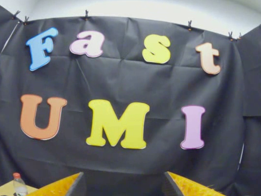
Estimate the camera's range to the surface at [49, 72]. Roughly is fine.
around 35 inches
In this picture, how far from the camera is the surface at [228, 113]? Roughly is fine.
around 34 inches
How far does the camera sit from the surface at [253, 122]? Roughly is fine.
around 30 inches
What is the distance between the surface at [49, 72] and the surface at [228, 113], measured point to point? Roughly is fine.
around 47 inches
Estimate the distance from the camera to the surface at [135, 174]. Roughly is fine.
around 31 inches
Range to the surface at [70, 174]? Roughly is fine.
around 30 inches
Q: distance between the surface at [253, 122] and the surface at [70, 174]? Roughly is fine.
around 47 inches
